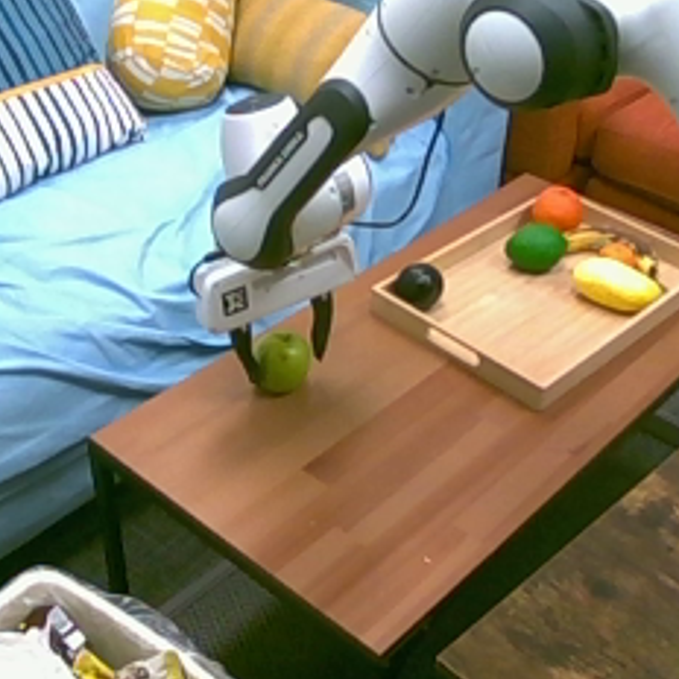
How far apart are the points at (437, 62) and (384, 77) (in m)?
0.051
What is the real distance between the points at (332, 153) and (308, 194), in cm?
5.5
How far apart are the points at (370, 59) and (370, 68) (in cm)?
0.8
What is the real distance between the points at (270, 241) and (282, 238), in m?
0.012
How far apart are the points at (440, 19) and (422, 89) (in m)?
0.072
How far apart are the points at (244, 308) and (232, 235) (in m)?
0.192
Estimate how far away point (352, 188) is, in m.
1.189
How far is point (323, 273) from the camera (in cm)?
136.0
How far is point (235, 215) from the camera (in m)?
1.135
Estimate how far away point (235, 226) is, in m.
1.139
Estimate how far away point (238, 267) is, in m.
1.298
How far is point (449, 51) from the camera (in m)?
0.967
